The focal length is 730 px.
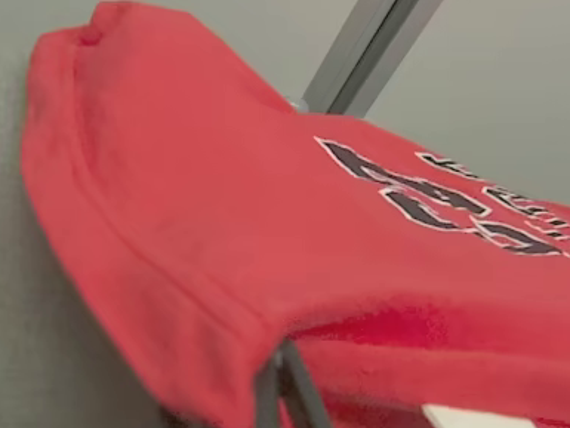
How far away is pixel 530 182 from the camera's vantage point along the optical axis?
72.5cm

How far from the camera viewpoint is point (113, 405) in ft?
0.521

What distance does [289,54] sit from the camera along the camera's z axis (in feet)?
1.957

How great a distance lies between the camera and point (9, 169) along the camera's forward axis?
0.212 m

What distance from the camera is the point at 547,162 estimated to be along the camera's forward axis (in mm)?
711
